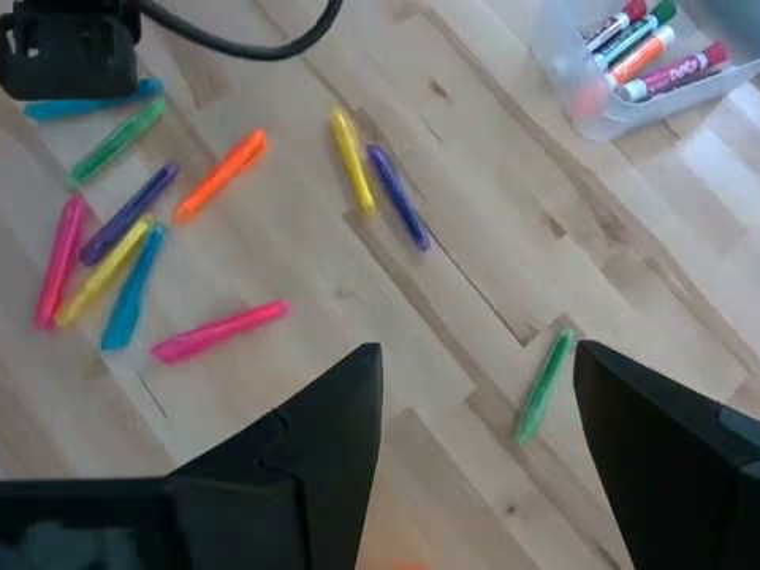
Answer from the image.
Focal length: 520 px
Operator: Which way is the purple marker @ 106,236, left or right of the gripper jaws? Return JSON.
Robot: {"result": "left"}
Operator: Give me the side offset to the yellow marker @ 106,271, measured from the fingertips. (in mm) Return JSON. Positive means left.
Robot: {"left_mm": 224}
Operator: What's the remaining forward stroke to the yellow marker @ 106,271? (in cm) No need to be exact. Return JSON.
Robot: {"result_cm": 21}
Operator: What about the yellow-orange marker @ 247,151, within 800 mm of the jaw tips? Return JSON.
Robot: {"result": true}
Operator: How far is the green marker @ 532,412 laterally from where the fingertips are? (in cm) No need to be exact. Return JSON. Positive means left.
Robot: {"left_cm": -5}
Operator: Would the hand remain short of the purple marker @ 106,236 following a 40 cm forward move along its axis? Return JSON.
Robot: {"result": false}
